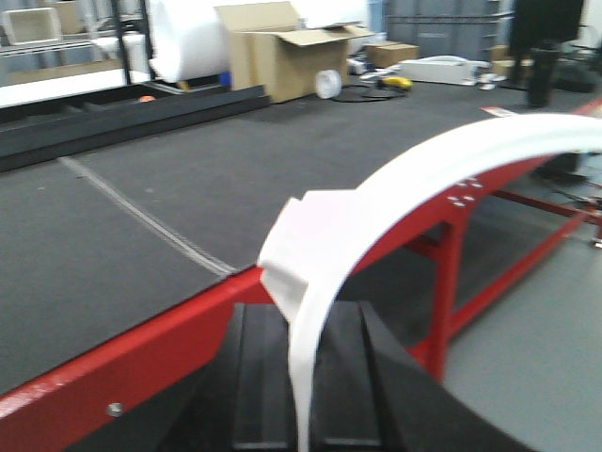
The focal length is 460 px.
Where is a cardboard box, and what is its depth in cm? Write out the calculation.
Location: (386, 54)
Endpoints: (368, 57), (419, 48)
Size in pixels = √((419 − 368)² + (57 − 48)²) = 52 px
True size ≈ 24.3 cm
Depth = focal length × true size / size in pixels = 460 × 24.3 / 52 = 215.0 cm
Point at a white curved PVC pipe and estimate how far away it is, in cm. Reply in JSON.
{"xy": [323, 233], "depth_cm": 10.5}
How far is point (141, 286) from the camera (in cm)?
72.3
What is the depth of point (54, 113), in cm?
181.7
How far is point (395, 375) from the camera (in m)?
0.083
